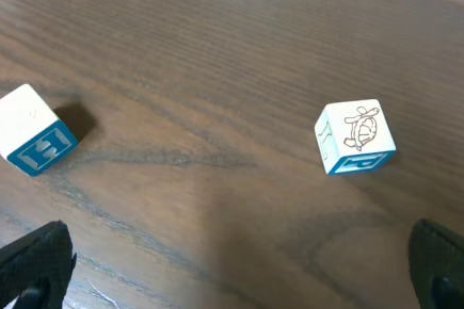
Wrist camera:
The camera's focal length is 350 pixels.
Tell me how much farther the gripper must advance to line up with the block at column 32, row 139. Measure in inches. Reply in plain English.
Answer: Ignoring sideways offset, the block at column 32, row 139 is ahead of the fingertips along the tool axis by 3.0 inches.
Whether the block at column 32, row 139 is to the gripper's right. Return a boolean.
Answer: false
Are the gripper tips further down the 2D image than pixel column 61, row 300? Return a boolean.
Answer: False.
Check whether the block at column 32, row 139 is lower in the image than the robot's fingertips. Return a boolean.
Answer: False.
